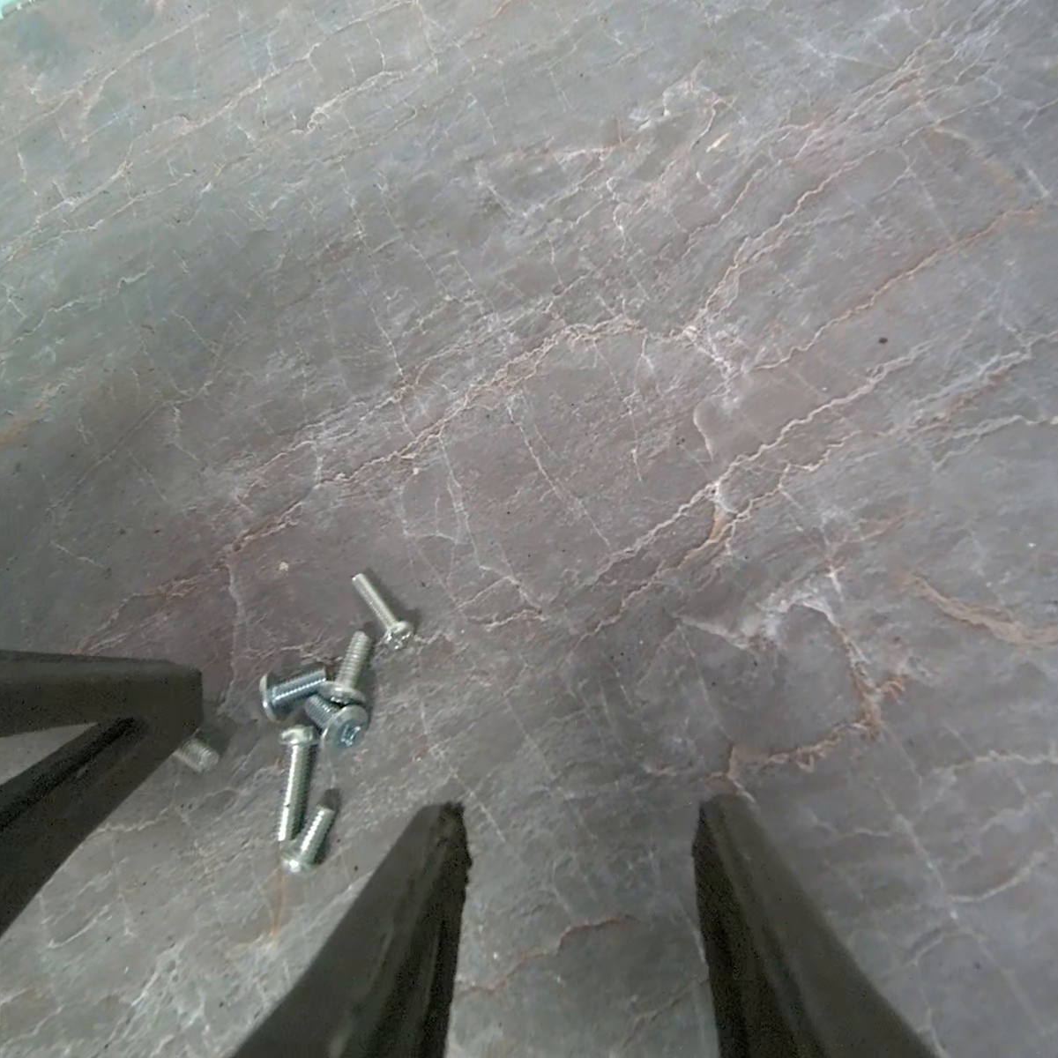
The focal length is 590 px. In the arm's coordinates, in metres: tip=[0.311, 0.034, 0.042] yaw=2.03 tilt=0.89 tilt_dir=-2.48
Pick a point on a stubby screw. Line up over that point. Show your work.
Stubby screw: pixel (394, 629)
Where the gripper would land: (620, 834)
Gap right in the picture ≈ -0.056 m
Gap up in the picture ≈ 0.042 m
Picture right, in the arm's axes = (cos(yaw), sin(yaw)) = (cos(2.03), sin(2.03)) = (-0.443, 0.896)
Picture up, in the arm's axes = (-sin(yaw), cos(yaw)) = (-0.896, -0.443)
Move = gap right × picture right + gap up × picture up = -0.056 × (-0.443, 0.896) + 0.042 × (-0.896, -0.443) = (-0.013, -0.069) m
New position = tip + move = (0.311, 0.034) + (-0.013, -0.069) = (0.298, -0.035) m
Length of the move = √((-0.013)² + (-0.069)²) = 0.070 m
Lined up before the move (within 0.02 m)? 0.070 ≥ 0.02, so no
